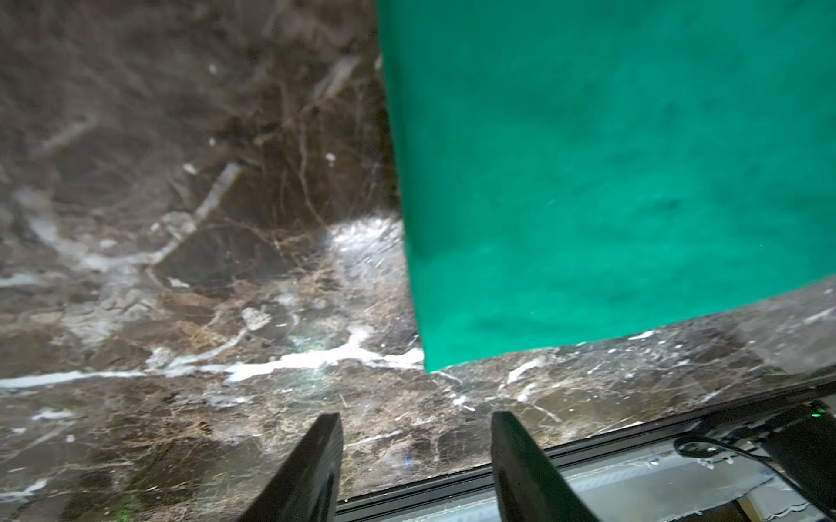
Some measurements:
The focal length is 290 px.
Q1. From the wrist cam's point of view, where is the green cloth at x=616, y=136 relative to the gripper's aim, horizontally and vertically?
[A] right by 0.06 m, down by 0.08 m [B] right by 0.06 m, up by 0.08 m [C] left by 0.06 m, down by 0.08 m [D] left by 0.06 m, up by 0.08 m
A1. B

